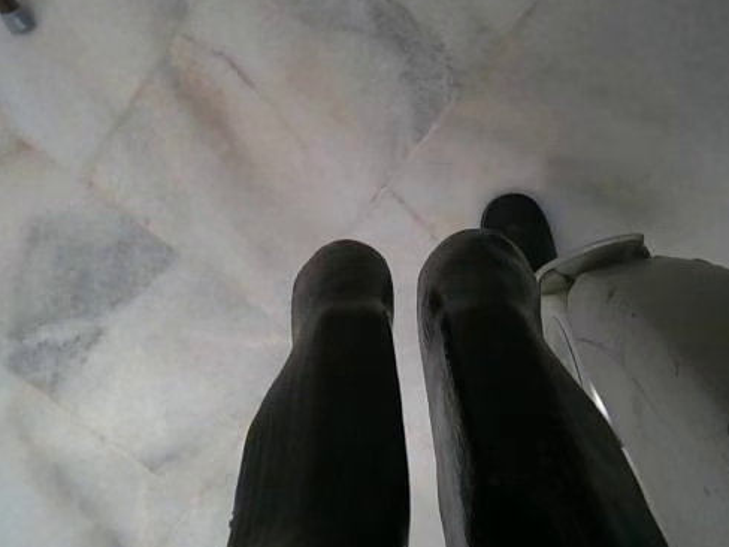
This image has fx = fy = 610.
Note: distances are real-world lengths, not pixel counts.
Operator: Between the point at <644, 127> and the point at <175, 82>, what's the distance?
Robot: 47.0 centimeters
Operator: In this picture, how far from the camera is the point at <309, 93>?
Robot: 61.2 centimeters
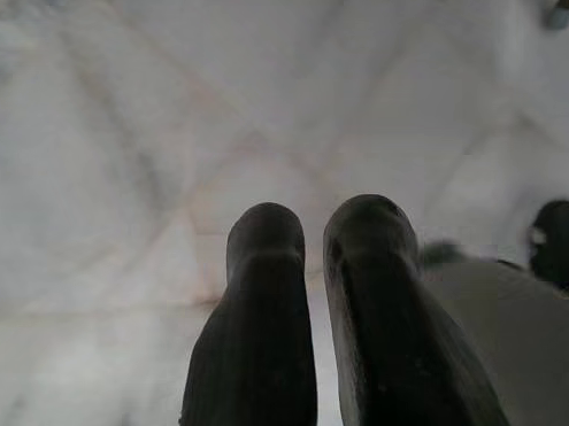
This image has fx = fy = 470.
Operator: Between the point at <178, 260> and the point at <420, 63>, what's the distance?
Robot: 40.7 centimeters
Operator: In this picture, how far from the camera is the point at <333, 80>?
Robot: 60.8 centimeters
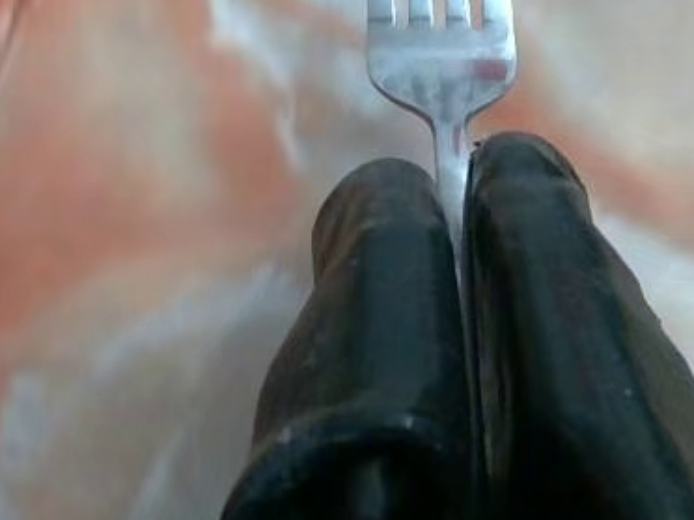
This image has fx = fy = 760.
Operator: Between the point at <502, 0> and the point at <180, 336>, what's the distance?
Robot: 7.9 centimeters
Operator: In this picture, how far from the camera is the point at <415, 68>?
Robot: 12.4 centimeters
